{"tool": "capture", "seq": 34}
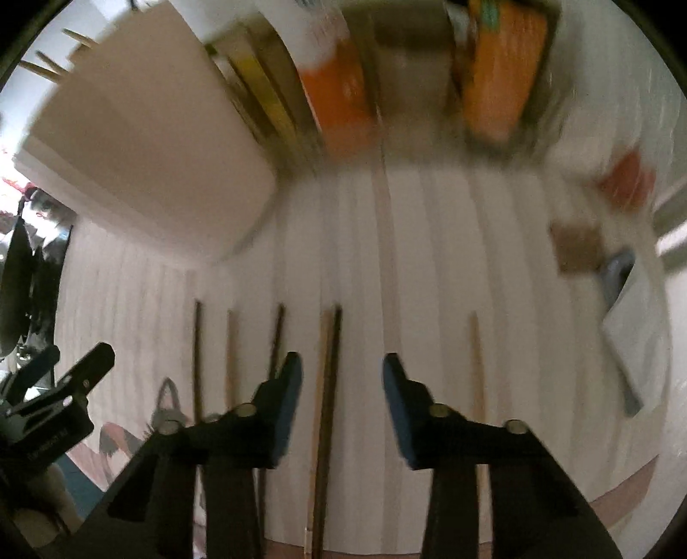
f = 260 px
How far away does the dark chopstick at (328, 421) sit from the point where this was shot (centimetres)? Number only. 16.4
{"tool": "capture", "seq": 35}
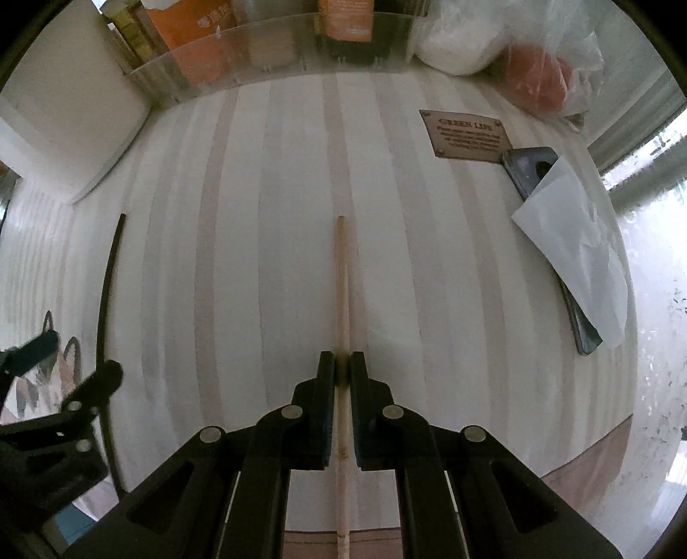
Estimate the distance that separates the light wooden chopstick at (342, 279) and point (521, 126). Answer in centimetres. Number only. 21.3
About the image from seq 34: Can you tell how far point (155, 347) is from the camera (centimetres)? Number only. 20.1
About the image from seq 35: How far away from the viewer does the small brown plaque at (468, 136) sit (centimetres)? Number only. 15.8
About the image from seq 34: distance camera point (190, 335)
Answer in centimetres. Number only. 19.6
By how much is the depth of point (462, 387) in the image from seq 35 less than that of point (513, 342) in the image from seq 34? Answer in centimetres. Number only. 2.0
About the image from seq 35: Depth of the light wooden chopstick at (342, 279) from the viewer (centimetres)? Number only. 13.9
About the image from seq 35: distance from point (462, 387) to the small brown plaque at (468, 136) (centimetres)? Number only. 17.4
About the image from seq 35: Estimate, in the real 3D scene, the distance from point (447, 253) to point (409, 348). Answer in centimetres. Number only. 5.8
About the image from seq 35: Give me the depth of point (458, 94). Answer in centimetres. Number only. 16.2
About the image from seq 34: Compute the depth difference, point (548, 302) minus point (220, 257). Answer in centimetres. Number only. -4.5
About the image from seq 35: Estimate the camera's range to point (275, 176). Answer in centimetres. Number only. 14.7
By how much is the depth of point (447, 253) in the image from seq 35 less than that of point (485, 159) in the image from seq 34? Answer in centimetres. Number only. 2.9
